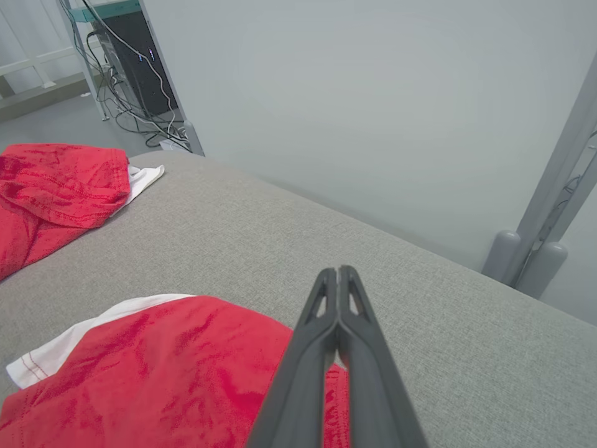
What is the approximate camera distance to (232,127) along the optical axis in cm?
87.6

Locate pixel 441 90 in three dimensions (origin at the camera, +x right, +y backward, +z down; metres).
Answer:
(0.218, -0.457, -0.204)

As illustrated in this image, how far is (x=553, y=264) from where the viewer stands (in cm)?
45.9

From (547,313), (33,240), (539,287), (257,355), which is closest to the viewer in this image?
(257,355)

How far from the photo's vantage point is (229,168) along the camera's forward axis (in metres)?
0.521

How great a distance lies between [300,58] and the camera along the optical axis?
0.607m

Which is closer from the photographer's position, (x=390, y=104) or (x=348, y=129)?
(x=390, y=104)

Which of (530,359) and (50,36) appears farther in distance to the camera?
(50,36)

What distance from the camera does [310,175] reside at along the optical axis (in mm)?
762

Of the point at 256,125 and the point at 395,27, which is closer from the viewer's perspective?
the point at 395,27

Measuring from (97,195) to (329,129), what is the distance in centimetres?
42.4

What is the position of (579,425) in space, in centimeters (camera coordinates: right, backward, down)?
(19.0, -17.1, 13.6)

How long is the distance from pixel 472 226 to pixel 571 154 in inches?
7.40

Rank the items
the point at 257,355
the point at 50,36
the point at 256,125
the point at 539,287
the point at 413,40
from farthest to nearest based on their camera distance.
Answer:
the point at 50,36 → the point at 256,125 → the point at 539,287 → the point at 413,40 → the point at 257,355

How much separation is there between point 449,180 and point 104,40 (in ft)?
5.434

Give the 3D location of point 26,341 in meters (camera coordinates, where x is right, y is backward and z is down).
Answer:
(-0.243, -0.285, 0.105)

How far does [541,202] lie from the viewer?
1.423 feet

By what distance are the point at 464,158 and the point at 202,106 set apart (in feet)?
2.377

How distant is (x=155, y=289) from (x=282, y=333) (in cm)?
15.2

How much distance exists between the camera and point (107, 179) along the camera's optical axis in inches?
17.99

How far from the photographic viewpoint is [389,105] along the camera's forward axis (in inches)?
20.85

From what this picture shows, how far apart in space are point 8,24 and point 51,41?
21.4cm

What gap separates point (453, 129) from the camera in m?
0.472
